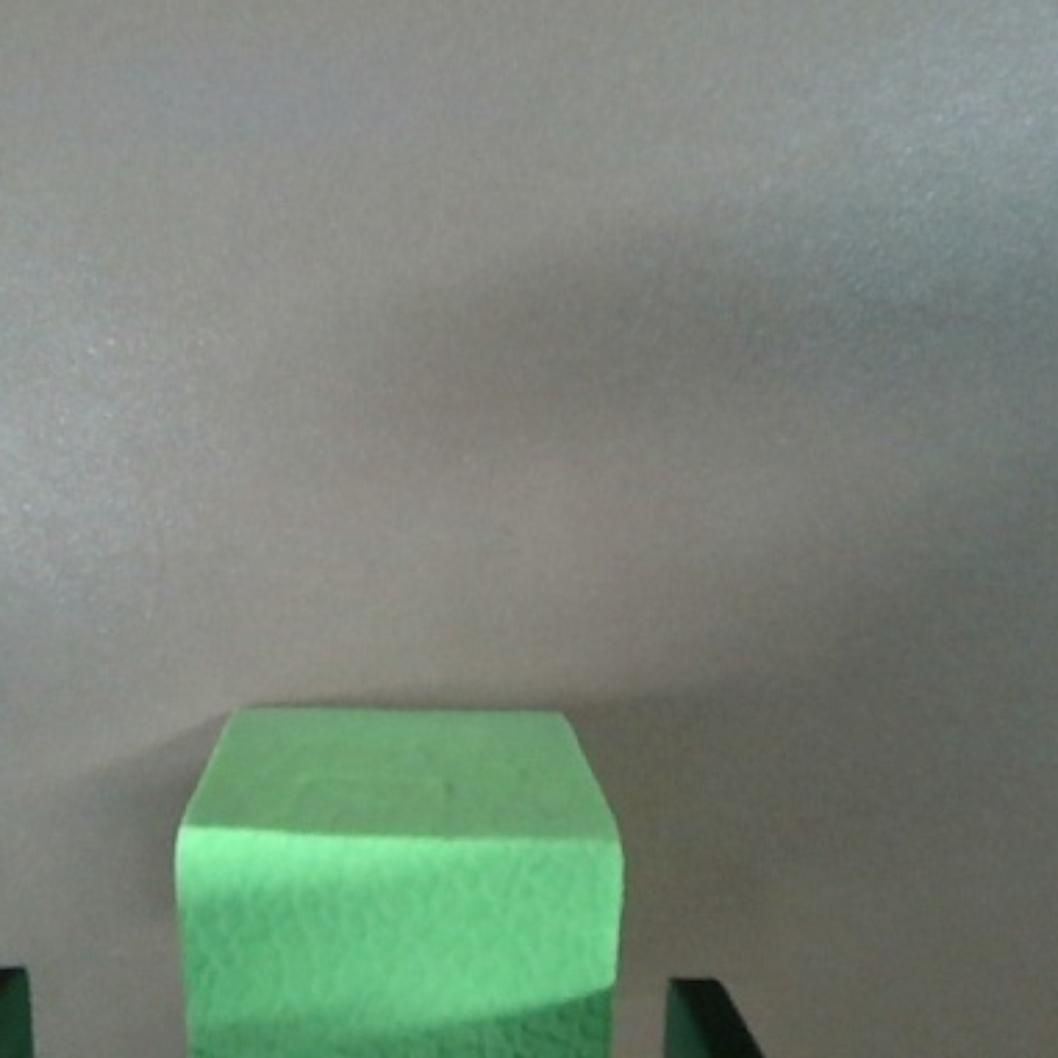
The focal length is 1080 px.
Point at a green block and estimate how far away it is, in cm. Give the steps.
Location: (395, 989)
Endpoints: (182, 965), (618, 971)
Span in the image = √((618 - 182)² + (971 - 965)²) = 436 px
Actual span ≈ 5.9 cm
Depth = focal length · actual span / span in the image = 1080 · 5.9 / 436 = 14.6 cm
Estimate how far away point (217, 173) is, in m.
0.181
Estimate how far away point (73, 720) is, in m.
0.202
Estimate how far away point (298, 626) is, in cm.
19.7
